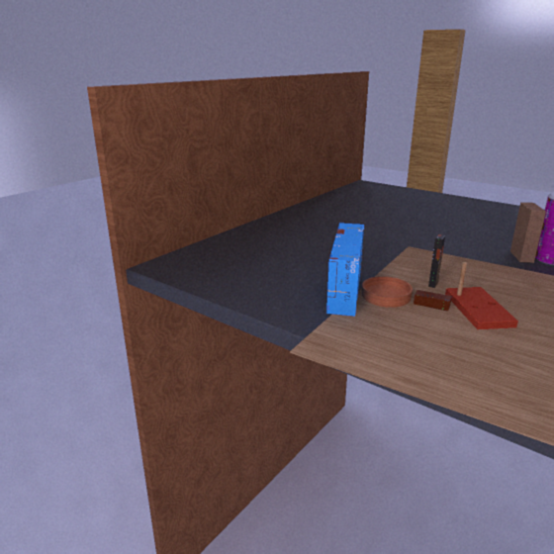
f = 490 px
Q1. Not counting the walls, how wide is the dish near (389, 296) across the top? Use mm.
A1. 70

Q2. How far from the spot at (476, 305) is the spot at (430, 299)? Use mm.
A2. 64

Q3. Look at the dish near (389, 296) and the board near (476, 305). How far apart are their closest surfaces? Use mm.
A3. 56

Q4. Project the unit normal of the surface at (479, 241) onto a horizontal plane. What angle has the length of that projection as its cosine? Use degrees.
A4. 90

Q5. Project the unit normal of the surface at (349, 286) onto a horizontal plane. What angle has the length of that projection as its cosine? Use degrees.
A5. 0

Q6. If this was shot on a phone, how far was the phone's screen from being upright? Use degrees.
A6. 24

